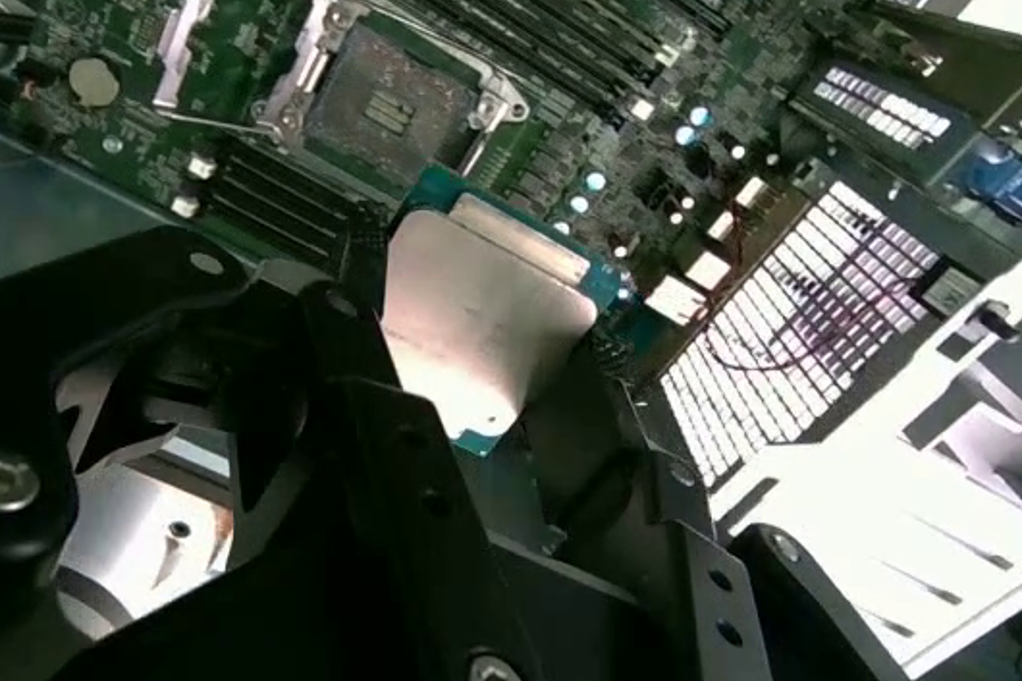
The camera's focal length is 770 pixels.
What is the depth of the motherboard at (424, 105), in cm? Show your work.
True size ~ 32.8 cm
Edges: (18, 105), (785, 105)
Apparent size = 785 - 18 = 767 px
Distance from the camera = focal length * true size / apparent size = 770 * 32.8 / 767 = 32.9 cm
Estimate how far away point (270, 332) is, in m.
0.11
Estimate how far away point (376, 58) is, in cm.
31.3
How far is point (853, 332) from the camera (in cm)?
25.2
